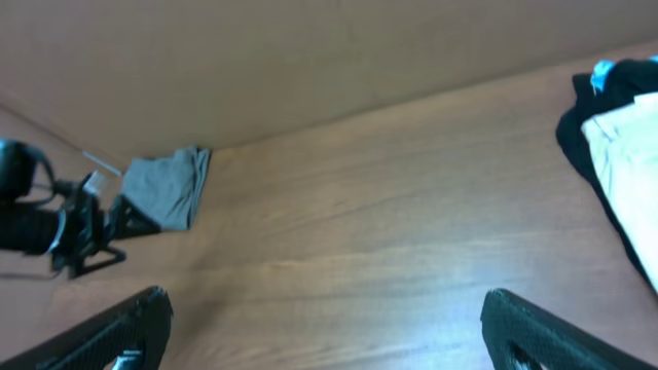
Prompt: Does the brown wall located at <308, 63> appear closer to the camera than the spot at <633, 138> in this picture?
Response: nope

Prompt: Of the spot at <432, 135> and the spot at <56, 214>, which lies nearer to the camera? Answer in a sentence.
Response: Measured from the camera, the closer of the spot at <432, 135> and the spot at <56, 214> is the spot at <56, 214>.

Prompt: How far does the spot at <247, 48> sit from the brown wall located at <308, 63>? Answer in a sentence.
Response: Taking depth into account, the brown wall located at <308, 63> and the spot at <247, 48> are 0.133m apart.

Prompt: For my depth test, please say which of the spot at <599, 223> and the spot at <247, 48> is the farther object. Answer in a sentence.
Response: For the spot at <599, 223> versus the spot at <247, 48>, the deeper object is the spot at <247, 48>.

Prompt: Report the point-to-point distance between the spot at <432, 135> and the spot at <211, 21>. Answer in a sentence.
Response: The vector from the spot at <432, 135> to the spot at <211, 21> has a length of 0.507m.

